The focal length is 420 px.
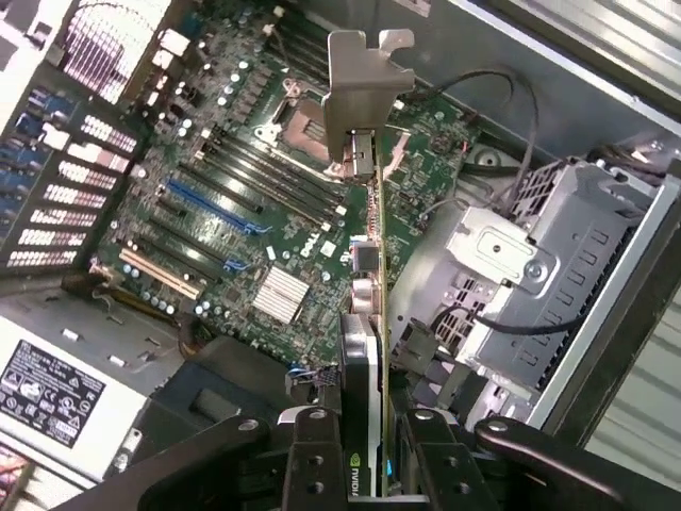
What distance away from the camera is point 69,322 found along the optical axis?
0.316 m

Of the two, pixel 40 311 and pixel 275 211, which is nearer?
pixel 40 311

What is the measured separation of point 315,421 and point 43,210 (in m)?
0.330

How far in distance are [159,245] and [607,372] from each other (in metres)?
0.393

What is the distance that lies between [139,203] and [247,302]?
14.6 centimetres

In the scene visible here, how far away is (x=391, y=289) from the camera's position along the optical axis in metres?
0.414

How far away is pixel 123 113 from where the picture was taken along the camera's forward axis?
38.3cm

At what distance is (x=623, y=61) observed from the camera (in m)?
0.275

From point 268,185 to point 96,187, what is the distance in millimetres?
156

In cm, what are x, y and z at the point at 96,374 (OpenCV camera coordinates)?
(-16.1, 7.5, 27.5)

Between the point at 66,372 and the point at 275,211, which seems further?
the point at 275,211

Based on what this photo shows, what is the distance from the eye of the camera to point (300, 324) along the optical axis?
1.366 ft

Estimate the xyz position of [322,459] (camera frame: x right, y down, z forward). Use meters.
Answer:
(-0.003, 0.040, 0.085)

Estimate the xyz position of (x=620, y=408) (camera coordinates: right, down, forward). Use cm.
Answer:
(29.1, 15.3, 42.8)

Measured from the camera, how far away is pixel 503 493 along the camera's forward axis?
0.095 metres

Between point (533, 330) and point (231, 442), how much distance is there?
0.962 ft

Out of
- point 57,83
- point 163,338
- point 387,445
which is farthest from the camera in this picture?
point 163,338

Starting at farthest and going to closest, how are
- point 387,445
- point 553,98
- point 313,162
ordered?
point 313,162 → point 553,98 → point 387,445

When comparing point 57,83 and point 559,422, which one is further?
point 57,83

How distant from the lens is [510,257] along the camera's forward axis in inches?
13.33

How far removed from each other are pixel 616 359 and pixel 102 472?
0.349 metres

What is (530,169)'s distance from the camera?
1.408 ft

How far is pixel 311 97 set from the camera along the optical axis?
41.0 centimetres
